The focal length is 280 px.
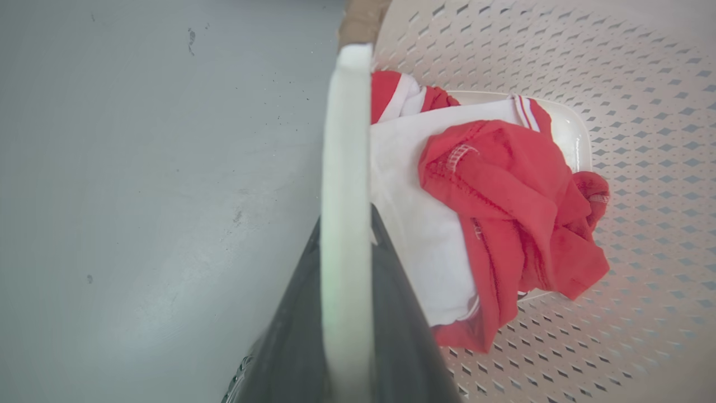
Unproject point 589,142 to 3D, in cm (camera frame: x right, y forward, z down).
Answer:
(22.7, 25.9, -4.9)

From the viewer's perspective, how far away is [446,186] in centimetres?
16.2

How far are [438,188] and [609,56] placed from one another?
167 mm

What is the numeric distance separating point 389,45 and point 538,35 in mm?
103

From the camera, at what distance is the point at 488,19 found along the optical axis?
16.3 cm

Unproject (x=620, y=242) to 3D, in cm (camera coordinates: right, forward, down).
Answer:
(24.7, 24.5, 4.6)

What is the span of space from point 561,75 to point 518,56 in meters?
0.05

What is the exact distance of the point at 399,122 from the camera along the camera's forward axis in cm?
18.2

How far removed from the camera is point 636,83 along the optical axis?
7.92 inches

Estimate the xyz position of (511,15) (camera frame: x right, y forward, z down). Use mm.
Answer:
(96, 164, -110)

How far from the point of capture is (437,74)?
0.21 metres

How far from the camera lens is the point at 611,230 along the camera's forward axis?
0.25m

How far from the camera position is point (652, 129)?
21.4cm

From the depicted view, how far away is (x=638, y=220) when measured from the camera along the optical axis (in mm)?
234

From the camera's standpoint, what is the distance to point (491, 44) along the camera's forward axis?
185 mm
